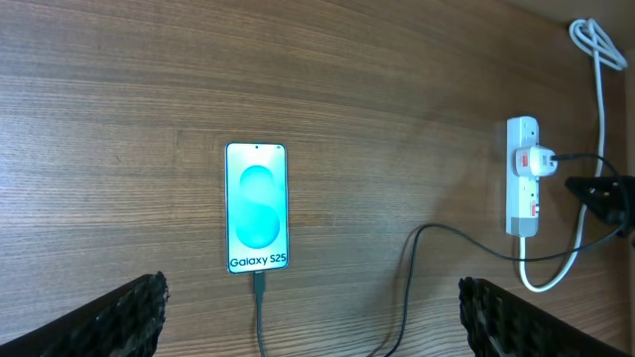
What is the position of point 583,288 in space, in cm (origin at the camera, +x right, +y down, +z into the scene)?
(54.3, 22.2, 65.1)

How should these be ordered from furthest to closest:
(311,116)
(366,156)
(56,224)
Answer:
1. (366,156)
2. (311,116)
3. (56,224)

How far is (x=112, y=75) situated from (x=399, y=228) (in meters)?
0.39

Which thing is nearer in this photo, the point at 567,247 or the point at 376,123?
the point at 376,123

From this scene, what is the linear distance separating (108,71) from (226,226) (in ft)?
0.64

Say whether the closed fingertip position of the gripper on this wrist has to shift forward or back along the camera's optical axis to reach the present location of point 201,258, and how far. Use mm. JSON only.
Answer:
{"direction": "forward", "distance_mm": 251}

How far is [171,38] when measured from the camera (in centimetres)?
34.2

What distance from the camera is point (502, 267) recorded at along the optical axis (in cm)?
54.6

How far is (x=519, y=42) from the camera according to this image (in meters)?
0.59

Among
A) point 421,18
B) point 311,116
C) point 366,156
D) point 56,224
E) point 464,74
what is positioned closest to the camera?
point 56,224

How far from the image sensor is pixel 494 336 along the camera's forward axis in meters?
0.08

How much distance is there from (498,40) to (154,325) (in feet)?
2.18

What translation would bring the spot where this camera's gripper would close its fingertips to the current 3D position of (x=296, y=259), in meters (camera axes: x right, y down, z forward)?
(-0.026, 0.063, 0.296)

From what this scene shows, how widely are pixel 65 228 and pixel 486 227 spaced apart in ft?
1.87

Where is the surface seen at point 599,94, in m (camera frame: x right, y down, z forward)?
(0.611, -0.184, 0.691)

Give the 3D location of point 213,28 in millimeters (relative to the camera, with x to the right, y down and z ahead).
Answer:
(-118, -171, 361)

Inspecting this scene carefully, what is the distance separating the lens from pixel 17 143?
0.937ft

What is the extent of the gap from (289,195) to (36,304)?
259 millimetres

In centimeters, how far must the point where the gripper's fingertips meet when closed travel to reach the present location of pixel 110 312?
5.2

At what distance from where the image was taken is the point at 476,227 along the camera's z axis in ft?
1.72

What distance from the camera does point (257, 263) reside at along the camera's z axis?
0.36m

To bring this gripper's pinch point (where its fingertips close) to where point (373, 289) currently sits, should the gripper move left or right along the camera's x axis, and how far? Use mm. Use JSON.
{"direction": "right", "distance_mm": 76}

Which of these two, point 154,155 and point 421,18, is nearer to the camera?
point 154,155

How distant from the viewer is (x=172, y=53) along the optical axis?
34.2cm

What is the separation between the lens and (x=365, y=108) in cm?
44.2

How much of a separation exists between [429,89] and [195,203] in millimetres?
373

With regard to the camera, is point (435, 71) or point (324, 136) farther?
point (435, 71)
